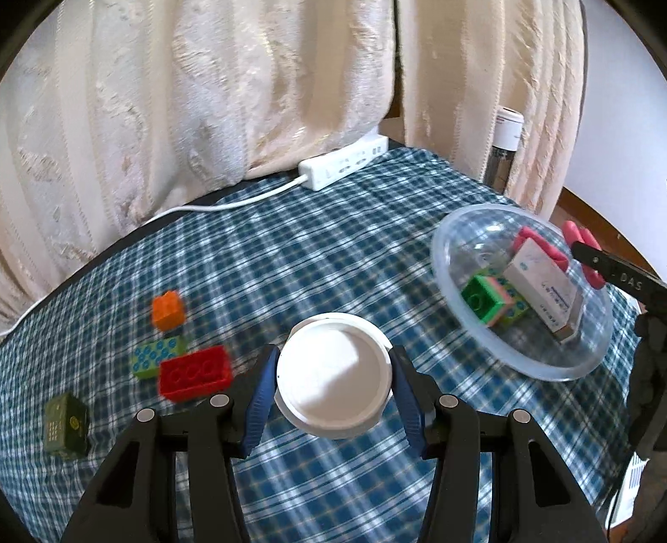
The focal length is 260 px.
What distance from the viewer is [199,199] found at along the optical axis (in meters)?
0.39

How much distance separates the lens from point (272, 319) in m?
0.23

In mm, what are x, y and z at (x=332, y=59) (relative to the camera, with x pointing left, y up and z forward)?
(1, 312, 288)

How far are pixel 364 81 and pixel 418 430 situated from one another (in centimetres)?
38.3

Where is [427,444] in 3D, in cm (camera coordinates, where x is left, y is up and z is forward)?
(-2.8, -5.0, 6.0)

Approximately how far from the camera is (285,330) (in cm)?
21.7

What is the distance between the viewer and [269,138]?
38.8 cm

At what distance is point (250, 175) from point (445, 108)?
16.86 inches

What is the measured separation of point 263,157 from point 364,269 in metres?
0.27

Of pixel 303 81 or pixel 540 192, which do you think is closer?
pixel 303 81

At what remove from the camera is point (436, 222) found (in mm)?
304

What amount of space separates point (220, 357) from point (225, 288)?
0.10 m

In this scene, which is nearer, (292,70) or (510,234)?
(510,234)

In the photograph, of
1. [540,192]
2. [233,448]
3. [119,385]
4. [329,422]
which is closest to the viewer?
[233,448]

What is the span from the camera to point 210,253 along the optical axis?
300 millimetres

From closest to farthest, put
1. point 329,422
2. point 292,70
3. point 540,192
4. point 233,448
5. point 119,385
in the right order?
point 233,448 < point 329,422 < point 119,385 < point 292,70 < point 540,192

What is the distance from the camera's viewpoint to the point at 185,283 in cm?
26.7

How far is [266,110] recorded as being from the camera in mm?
339

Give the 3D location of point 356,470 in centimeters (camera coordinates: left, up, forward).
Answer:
(-1.5, -13.1, 13.5)

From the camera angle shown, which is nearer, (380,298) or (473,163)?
(380,298)

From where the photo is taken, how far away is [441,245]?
0.747ft

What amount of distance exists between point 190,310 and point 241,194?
0.23 meters

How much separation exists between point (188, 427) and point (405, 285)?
0.21 m
